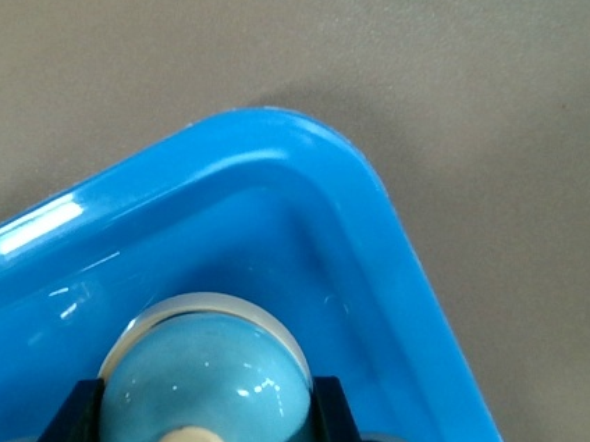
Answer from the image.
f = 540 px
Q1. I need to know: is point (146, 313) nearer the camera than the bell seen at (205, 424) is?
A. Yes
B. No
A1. B

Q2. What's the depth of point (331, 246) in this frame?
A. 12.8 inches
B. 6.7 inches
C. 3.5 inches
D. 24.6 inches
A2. B

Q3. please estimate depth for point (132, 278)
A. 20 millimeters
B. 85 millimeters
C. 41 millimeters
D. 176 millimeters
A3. D

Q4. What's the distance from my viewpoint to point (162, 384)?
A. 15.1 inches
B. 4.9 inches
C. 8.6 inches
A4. B

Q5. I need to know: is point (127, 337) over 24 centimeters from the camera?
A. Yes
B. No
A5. B

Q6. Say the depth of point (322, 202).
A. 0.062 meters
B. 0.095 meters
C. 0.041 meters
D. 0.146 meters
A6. D

